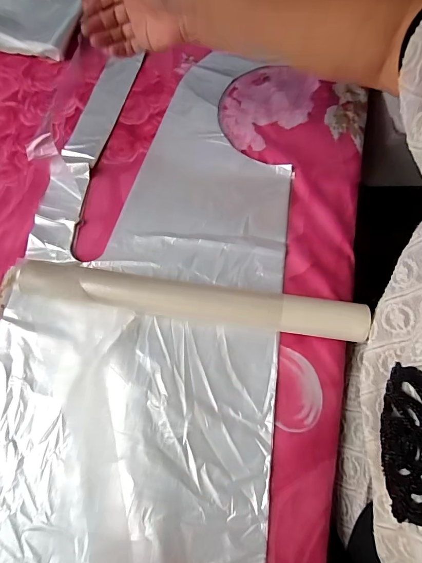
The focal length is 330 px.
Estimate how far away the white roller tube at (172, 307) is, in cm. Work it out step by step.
Edges: (17, 278), (369, 325)
Real size ~ 38.0 cm
Size in pixels = sqrt((369 - 17)**2 + (325 - 278)**2) = 355 px
Depth = focal length * real size / size in pixels = 330 * 38.0 / 355 = 35.3 cm
